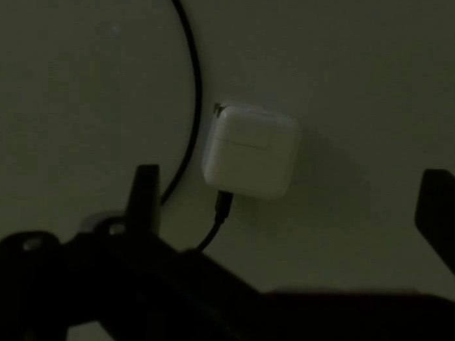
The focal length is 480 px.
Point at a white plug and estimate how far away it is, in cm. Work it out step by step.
Position in the image: (254, 137)
Opposite edges: (207, 141), (294, 163)
Span in pixels = sqrt((294 - 207)**2 + (163 - 141)**2) = 90 px
Actual span ~ 4.7 cm
Distance from the camera = focal length * actual span / span in pixels = 480 * 4.7 / 90 = 25.1 cm
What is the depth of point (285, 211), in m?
0.291
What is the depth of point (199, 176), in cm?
28.2
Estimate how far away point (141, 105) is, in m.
0.270
